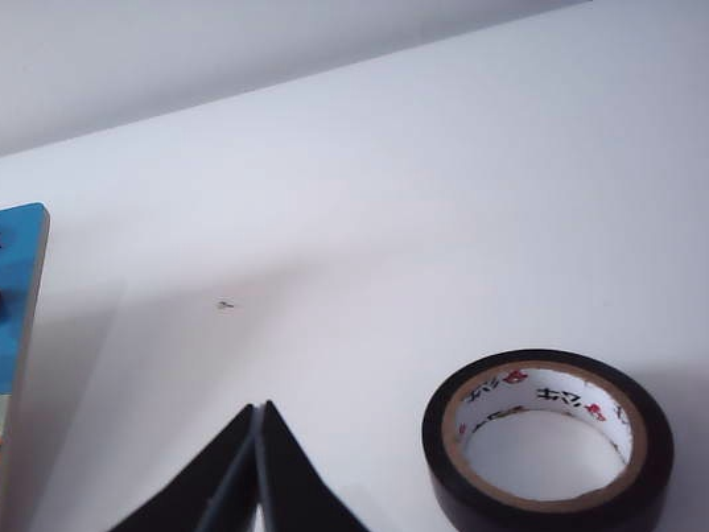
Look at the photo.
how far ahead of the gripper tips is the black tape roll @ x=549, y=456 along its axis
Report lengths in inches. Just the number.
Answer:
1.0
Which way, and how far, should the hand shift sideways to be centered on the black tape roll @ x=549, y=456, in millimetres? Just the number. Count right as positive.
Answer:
82
